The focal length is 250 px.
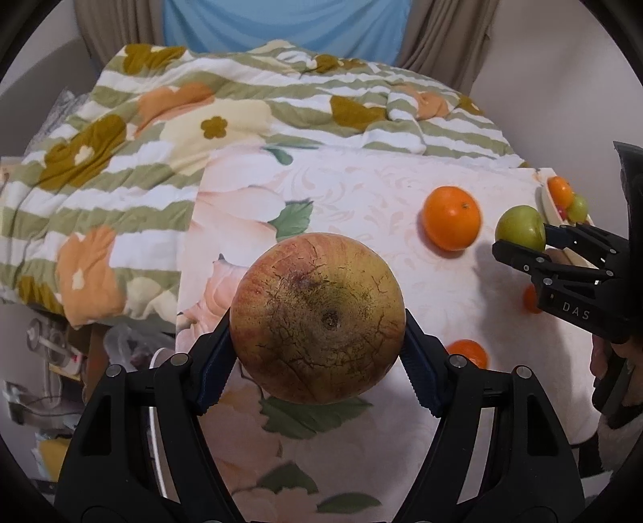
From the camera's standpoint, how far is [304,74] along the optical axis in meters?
0.785

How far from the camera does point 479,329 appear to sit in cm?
17.1

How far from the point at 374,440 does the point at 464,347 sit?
3.42 inches

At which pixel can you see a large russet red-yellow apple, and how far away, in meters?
(317, 318), 0.077 meters

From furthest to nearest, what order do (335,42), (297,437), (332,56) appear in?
1. (335,42)
2. (332,56)
3. (297,437)

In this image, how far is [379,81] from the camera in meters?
0.762

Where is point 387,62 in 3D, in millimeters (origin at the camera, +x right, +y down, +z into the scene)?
(402, -1100, 1140)

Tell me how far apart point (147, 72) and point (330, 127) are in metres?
0.665

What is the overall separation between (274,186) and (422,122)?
2.327 feet

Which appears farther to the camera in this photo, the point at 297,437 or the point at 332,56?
the point at 332,56

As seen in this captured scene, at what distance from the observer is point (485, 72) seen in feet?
2.823

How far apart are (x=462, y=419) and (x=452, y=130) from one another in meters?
0.903

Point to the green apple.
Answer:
(520, 227)

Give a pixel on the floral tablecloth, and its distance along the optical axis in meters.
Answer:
[361,193], 0.227 meters

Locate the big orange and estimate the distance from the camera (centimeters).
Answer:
[452, 217], 17.7 centimeters

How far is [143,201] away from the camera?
16.21 inches

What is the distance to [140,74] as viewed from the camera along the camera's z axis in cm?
51.0

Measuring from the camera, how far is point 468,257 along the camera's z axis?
20.6 cm

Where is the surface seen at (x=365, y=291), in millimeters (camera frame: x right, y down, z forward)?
(16, 15, 83)

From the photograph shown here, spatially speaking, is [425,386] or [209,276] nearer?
[425,386]

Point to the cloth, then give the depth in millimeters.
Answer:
[449, 409], 49 millimeters

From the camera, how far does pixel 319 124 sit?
1.895ft
